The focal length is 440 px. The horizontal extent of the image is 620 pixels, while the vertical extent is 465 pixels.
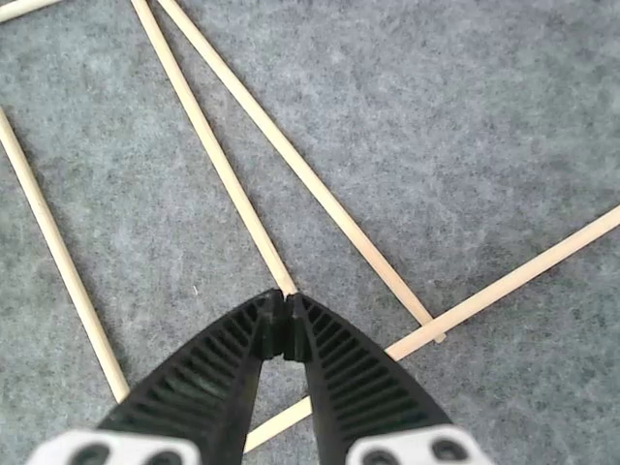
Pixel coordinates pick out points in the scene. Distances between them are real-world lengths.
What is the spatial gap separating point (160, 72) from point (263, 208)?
0.073 metres

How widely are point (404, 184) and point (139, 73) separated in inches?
4.70

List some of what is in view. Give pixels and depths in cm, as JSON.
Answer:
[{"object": "crossing chopstick", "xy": [513, 278], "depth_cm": 15.8}]

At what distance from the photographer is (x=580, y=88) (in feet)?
0.540

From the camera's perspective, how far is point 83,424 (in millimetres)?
168

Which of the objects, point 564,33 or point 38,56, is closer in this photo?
point 564,33

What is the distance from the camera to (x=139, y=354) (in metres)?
0.169

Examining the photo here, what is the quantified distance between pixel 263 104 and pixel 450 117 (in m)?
0.074

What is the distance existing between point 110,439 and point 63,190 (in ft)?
0.463

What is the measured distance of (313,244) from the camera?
0.552 feet

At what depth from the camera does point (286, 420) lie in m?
0.158

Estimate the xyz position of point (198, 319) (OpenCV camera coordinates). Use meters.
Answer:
(-0.047, 0.033, 0.169)

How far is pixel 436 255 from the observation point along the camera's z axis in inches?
6.43

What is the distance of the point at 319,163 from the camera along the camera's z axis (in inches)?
6.77

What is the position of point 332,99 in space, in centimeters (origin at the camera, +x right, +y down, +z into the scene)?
(0.5, -5.3, 17.5)

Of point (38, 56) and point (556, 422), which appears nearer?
point (556, 422)

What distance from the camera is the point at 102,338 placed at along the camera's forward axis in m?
0.170
